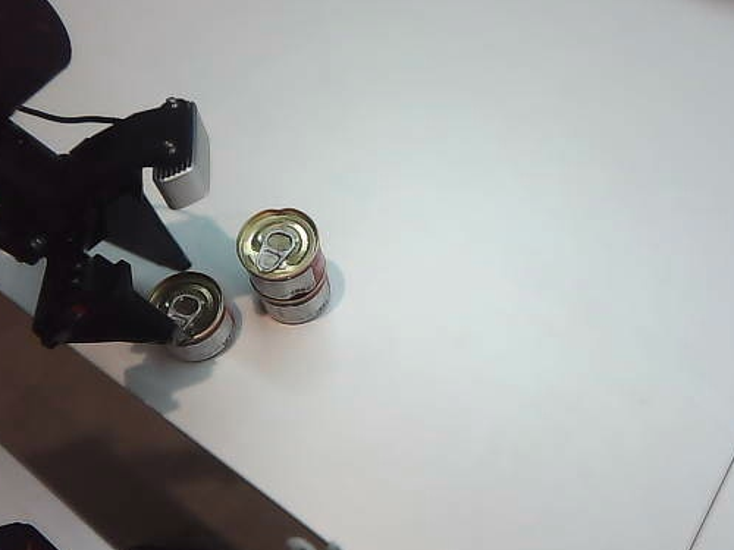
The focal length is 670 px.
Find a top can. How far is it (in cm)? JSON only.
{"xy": [278, 242], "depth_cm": 43.8}
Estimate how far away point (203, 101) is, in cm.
59.4
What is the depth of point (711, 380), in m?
0.454
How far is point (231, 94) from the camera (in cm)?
59.7
